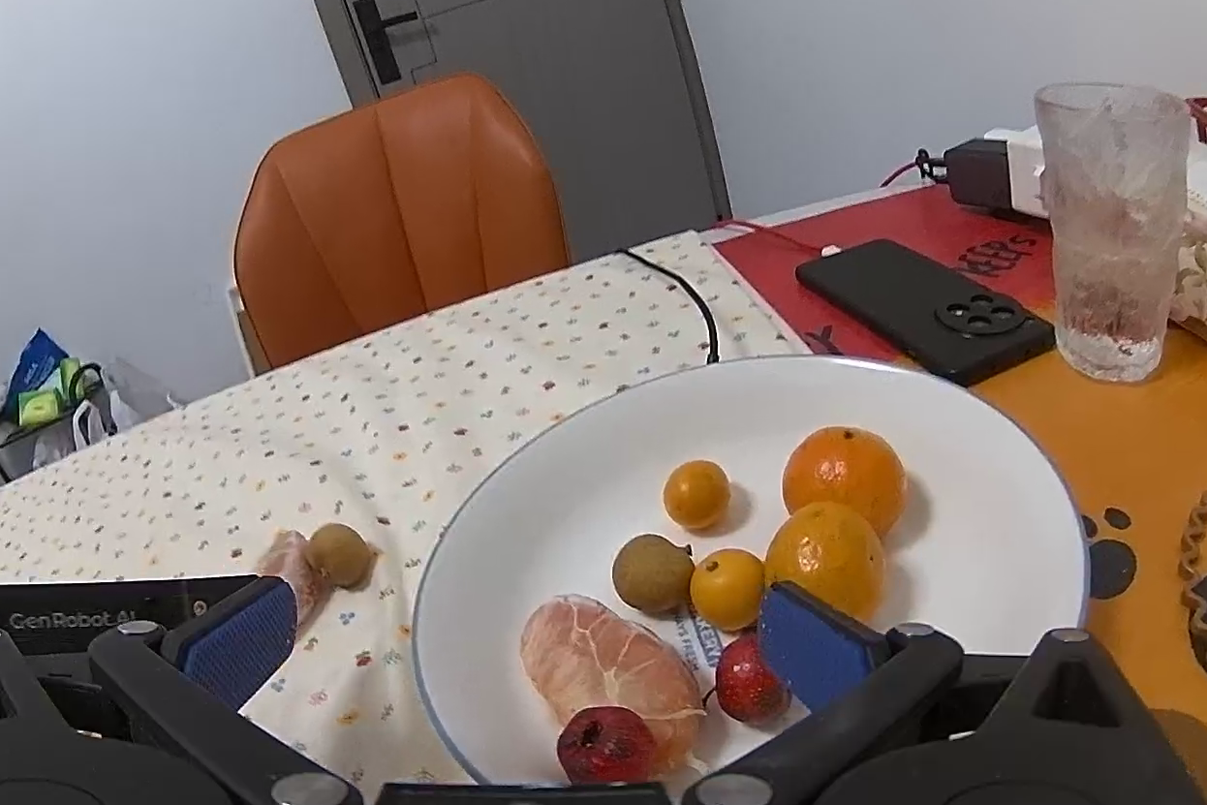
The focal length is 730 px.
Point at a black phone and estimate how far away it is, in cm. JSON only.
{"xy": [926, 311], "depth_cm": 33.4}
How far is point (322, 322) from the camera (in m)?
1.014
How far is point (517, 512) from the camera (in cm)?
26.8
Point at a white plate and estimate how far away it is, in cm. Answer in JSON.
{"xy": [572, 451], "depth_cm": 28.4}
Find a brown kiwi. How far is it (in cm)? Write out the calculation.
Position in the image: (650, 572)
Opposite edges: (612, 569), (689, 580)
Span in pixels = √((689 − 612)² + (580 − 569)²) = 78 px
Real span ≈ 2.5 cm
Depth = focal length × real span ÷ span in pixels = 730 × 2.5 ÷ 78 = 23.4 cm
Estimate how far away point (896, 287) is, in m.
0.367
